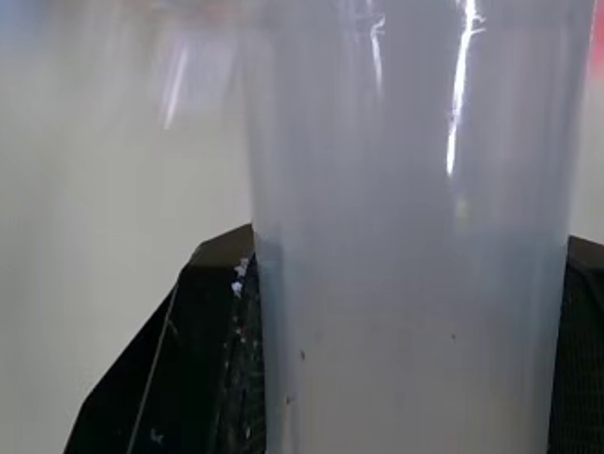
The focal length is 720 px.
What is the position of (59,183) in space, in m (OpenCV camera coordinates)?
(-0.090, -0.016, 0.268)

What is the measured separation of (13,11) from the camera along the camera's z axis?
0.965 feet

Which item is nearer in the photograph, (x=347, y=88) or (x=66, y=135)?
(x=347, y=88)

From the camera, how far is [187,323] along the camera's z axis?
0.243 feet

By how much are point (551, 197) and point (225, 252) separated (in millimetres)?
37

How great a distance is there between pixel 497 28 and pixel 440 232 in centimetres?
2.1

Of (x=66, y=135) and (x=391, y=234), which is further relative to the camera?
(x=66, y=135)

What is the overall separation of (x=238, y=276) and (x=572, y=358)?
0.038 meters

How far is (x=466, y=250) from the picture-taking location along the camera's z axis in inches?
2.90

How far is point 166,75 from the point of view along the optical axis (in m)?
0.297

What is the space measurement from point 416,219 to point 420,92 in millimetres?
13

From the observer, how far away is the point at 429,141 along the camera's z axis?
72 mm

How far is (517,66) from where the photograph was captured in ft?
0.230

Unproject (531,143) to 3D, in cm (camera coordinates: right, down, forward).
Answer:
(2.3, -0.9, 7.2)

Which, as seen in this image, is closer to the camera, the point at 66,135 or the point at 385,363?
the point at 385,363

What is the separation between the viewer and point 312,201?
76 mm

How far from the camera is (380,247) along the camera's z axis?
75mm

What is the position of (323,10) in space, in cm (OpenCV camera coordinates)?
(0.2, -2.1, 6.9)

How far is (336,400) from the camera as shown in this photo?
8.2 cm
